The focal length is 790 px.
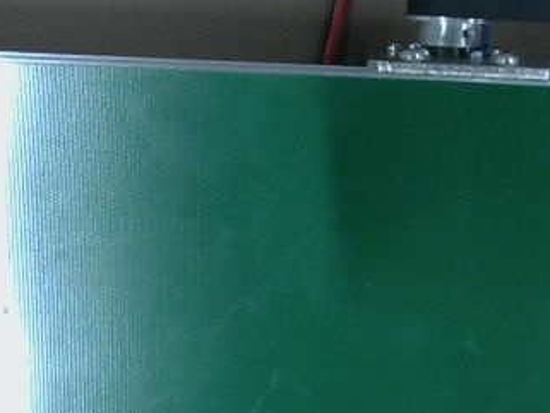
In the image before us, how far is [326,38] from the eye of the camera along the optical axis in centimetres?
26.4

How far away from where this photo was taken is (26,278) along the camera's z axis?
0.728 feet

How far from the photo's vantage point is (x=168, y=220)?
21.5cm

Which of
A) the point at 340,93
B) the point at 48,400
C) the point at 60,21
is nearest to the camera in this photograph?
the point at 340,93

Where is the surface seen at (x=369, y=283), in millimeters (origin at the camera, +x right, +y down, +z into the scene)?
(26, 21, 216)

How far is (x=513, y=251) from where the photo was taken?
211mm

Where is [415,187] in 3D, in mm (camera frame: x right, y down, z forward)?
(37, -5, 208)

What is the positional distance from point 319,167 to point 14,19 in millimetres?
128

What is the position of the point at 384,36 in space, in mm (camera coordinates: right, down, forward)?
(37, -57, 263)

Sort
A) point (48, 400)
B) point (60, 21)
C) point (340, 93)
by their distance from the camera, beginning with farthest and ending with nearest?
point (60, 21), point (48, 400), point (340, 93)

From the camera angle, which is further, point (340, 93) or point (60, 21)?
point (60, 21)

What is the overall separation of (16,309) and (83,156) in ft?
0.156

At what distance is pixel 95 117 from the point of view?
21.0cm

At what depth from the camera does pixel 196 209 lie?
214 millimetres

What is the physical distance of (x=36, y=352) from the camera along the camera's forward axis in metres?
0.227

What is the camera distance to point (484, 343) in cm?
21.8

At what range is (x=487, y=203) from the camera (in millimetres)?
208

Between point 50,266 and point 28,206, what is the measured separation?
17mm

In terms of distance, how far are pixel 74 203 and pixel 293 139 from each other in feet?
0.200

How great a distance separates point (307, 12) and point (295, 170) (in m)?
0.077

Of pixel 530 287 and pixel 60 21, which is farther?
pixel 60 21

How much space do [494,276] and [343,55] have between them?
0.311ft

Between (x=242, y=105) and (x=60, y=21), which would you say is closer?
(x=242, y=105)
